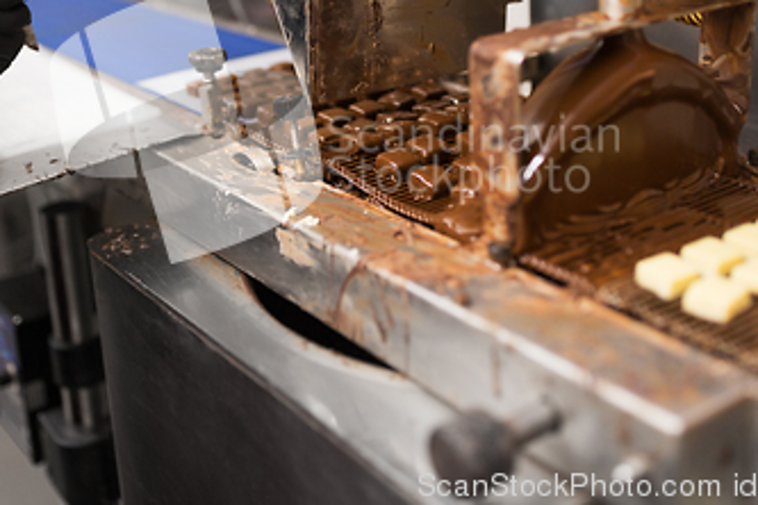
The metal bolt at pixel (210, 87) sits 40.1 inches from the camera.
